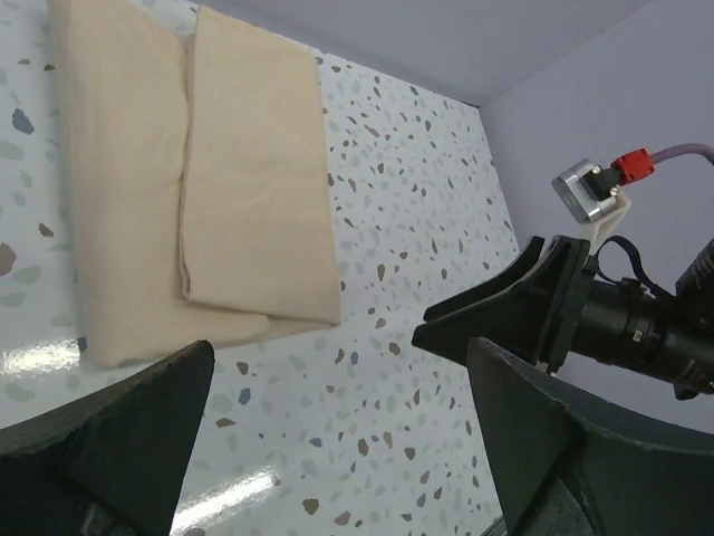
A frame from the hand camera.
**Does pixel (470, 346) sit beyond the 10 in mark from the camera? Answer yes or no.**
No

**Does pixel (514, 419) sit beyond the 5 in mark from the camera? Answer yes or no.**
No

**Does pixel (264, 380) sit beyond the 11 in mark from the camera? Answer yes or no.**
Yes

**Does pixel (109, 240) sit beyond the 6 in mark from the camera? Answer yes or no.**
Yes

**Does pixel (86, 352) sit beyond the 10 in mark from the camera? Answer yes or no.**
Yes

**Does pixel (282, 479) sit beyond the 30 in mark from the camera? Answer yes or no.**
No

